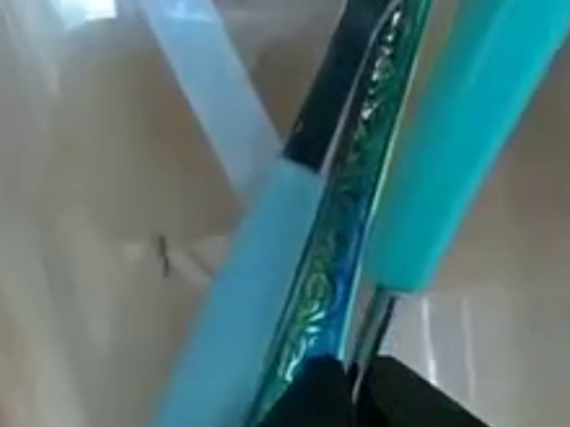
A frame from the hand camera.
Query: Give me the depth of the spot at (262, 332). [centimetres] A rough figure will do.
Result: 11 cm
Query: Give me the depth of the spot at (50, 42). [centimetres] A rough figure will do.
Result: 13 cm
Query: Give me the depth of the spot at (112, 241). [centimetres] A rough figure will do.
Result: 14 cm
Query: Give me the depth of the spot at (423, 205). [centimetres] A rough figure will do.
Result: 10 cm
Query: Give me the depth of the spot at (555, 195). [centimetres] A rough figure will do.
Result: 12 cm
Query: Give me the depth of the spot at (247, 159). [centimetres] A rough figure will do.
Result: 13 cm
